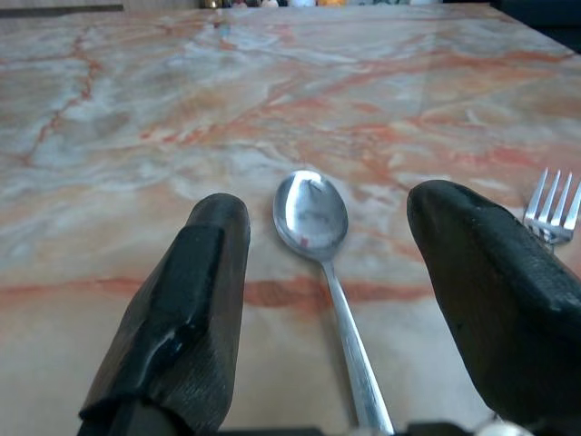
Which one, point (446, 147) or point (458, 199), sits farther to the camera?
point (446, 147)

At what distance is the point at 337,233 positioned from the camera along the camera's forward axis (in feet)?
0.632

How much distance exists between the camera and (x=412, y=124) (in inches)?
12.08

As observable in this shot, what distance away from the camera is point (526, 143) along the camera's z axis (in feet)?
0.901

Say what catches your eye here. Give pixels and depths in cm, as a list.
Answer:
- spoon (313, 219): 19.5 cm
- fork (548, 205): 21.3 cm

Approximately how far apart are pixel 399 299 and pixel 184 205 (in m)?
0.141

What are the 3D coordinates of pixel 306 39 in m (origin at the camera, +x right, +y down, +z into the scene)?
(0.027, -0.260, 0.542)

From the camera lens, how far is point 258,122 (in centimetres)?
32.2

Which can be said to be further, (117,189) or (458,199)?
(117,189)

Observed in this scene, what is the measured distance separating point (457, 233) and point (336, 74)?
377 mm

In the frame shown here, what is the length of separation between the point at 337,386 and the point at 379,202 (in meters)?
0.121

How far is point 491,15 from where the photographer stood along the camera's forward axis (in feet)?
2.054

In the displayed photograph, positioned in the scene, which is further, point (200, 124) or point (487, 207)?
point (200, 124)

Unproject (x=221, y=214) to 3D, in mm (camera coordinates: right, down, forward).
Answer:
(-15, 1, 84)

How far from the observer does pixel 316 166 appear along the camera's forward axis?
10.21 inches

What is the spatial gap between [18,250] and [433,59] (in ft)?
1.515

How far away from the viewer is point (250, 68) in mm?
445

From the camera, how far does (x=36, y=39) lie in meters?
0.627
